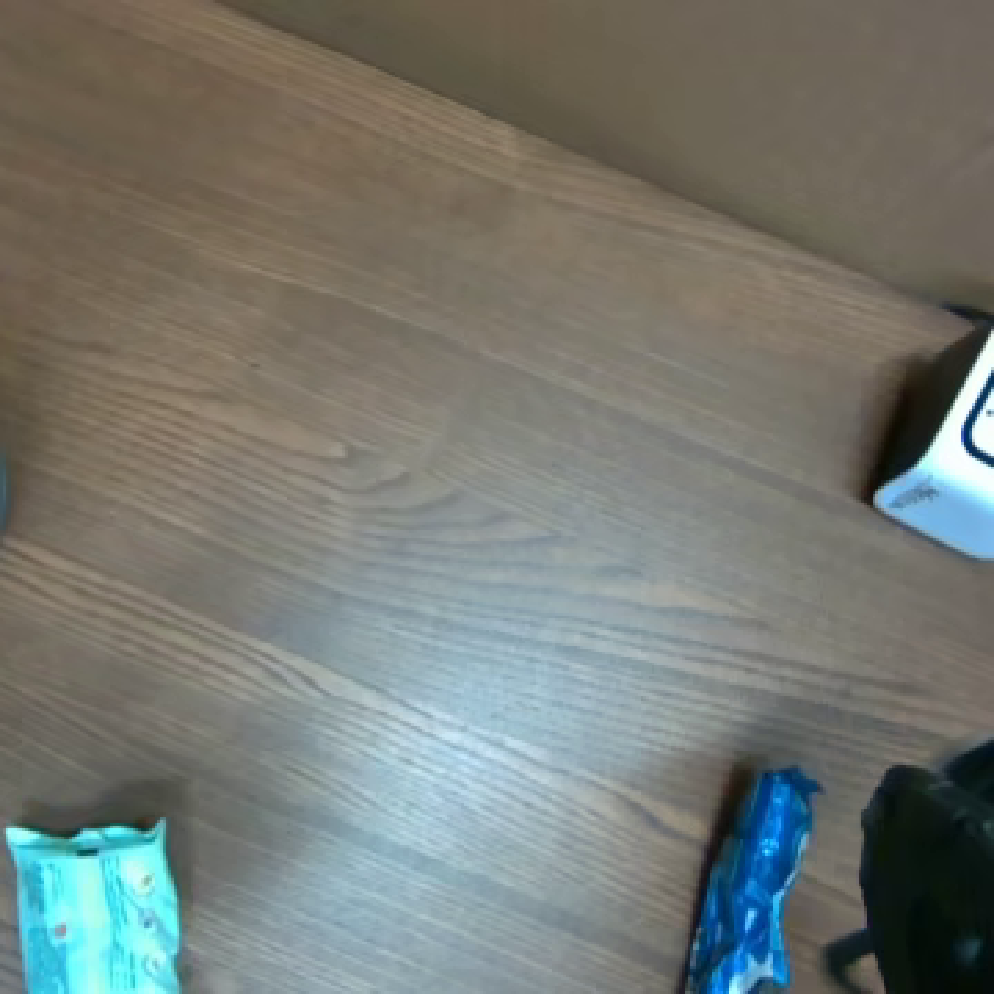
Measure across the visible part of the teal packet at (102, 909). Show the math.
Physical span ≈ 7.2 cm
Edges: (21, 911), (179, 908)
Span in pixels = √((179 − 21)² + (911 − 908)²) = 158 px
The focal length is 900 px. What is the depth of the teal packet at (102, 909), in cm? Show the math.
Distance from the camera = focal length × physical span / span in pixels = 900 × 7.2 / 158 = 41.0 cm
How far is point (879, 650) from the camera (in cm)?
53.0
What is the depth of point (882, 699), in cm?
52.1
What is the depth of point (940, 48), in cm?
45.2
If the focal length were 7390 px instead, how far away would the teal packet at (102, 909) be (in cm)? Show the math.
Distance from the camera = focal length × physical span / span in pixels = 7390 × 7.2 / 158 = 336.8 cm
